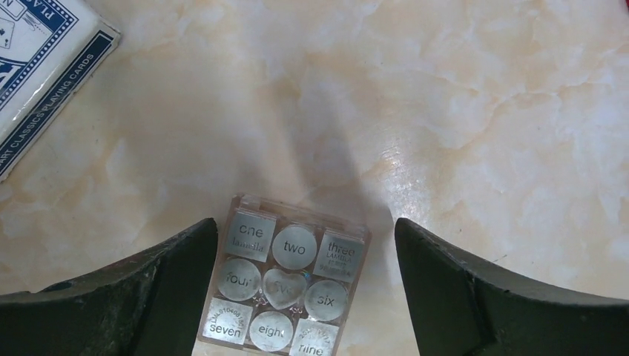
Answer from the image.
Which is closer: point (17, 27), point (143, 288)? point (143, 288)
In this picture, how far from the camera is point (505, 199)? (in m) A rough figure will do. roughly 0.16 m
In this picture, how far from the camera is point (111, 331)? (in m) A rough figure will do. roughly 0.07 m
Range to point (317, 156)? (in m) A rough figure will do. roughly 0.15 m
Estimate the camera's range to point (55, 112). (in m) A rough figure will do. roughly 0.14 m
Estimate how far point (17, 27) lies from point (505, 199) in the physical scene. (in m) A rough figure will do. roughly 0.22 m
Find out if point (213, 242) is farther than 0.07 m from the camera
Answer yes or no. yes
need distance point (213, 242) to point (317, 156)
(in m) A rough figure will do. roughly 0.06 m
